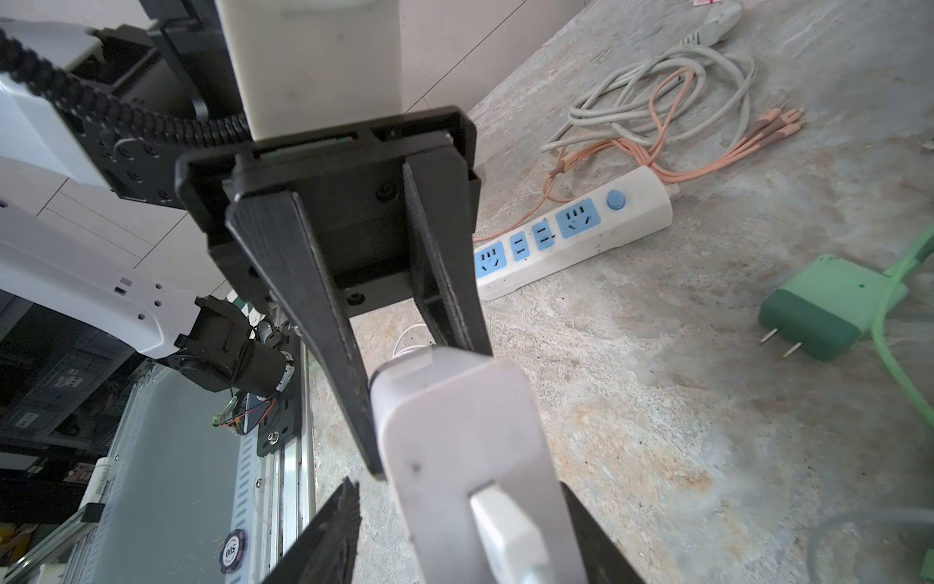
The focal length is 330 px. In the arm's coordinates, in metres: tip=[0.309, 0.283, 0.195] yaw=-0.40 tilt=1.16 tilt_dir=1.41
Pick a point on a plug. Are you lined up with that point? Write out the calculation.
Plug: at (818, 311)
Where the gripper would land if lowered vertically: (573, 540)
Error right in the image ≈ 0.167 m
Error up in the image ≈ 0.097 m
Image right, in the arm's axes = (cos(yaw), sin(yaw)) = (cos(-0.40), sin(-0.40)) = (0.921, -0.389)
Image up, in the arm's axes = (-sin(yaw), cos(yaw)) = (0.389, 0.921)
Move = error right · image right + error up · image up = 0.167 · (0.921, -0.389) + 0.097 · (0.389, 0.921) = (0.192, 0.024) m
Target = tip + move = (0.309, 0.283) + (0.192, 0.024) = (0.501, 0.307) m
Length of the move = √(0.192² + 0.024²) = 0.193 m
Lined up (within 0.02 m)? 0.193 ≥ 0.02, so no
